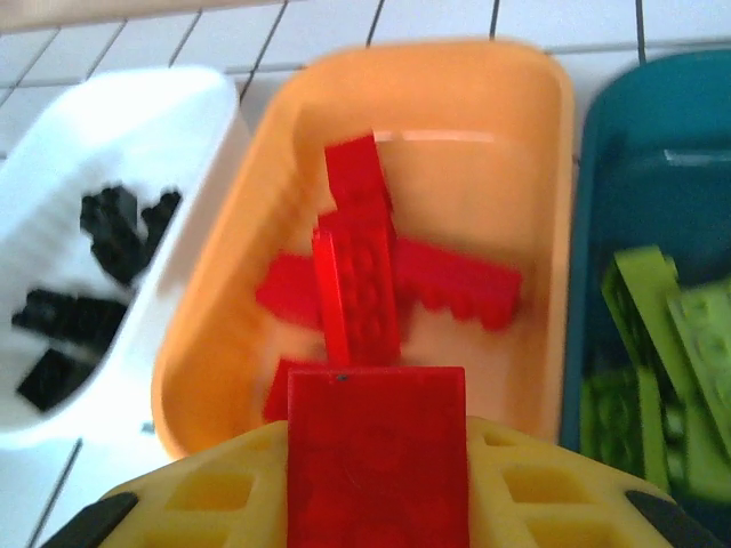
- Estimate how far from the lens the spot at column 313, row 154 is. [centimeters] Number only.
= 29.5
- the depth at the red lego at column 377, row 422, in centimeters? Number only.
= 6.8
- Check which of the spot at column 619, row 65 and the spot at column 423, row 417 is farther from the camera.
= spot at column 619, row 65
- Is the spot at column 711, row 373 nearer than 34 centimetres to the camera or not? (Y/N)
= Y
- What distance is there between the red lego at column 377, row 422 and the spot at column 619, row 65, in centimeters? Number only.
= 32.7
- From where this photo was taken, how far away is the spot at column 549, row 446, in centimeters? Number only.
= 7.4
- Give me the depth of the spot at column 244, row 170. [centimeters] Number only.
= 23.9
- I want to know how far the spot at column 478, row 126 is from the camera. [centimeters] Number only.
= 28.1
